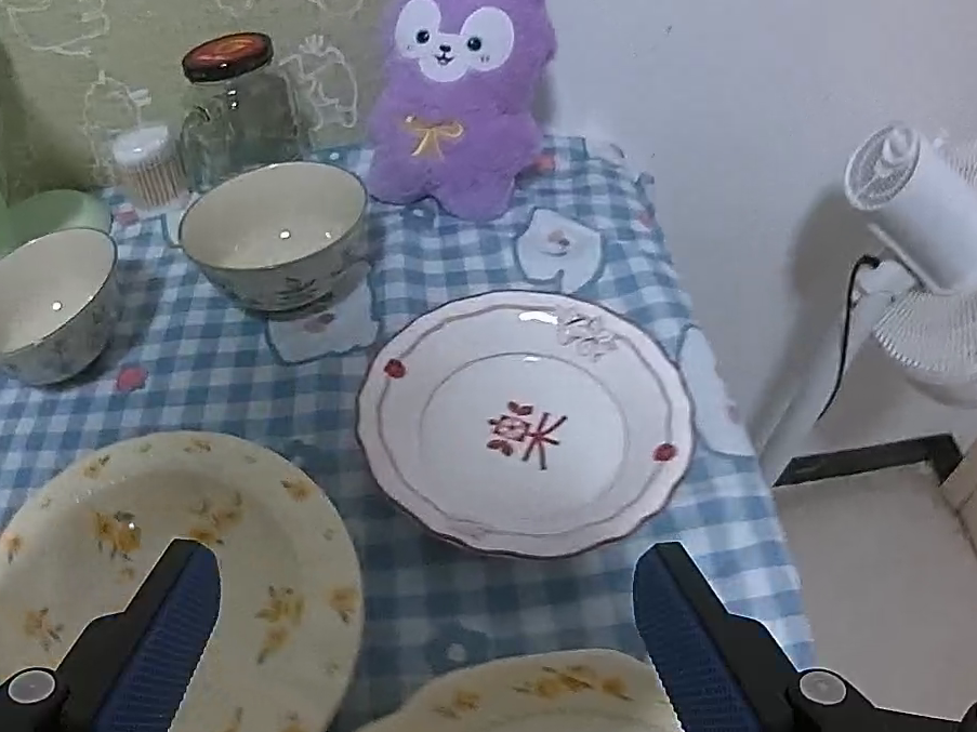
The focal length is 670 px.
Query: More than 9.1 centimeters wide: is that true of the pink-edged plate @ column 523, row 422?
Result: yes
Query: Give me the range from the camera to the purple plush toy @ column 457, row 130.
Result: 46.5 centimeters
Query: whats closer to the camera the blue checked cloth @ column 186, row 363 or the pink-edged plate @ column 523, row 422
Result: the pink-edged plate
